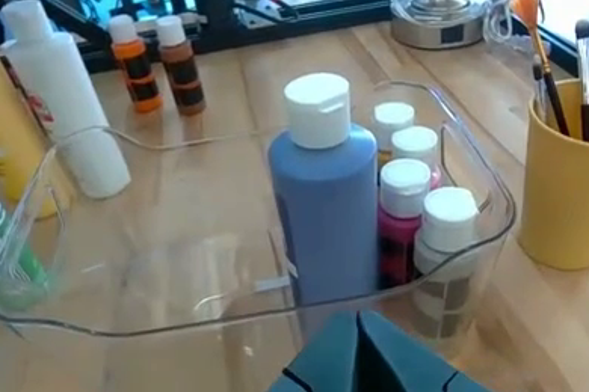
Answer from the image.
If you read the photo like a line of Hebrew text, does the white bottle at x=449, y=217 come after or before the middle?
Before.
Which should a helper touch first if told to work through the objects from left to right in this photo, the yellow-orange cup or the taller blue bottle at x=322, y=156?
The taller blue bottle.
Which is horizontally closer to the right edge of the image, the white bottle at x=449, y=217 or the taller blue bottle at x=322, y=156?
The white bottle.
In the picture, is moving to the yellow-orange cup from the centre a move away from or towards the right edge?
Towards.
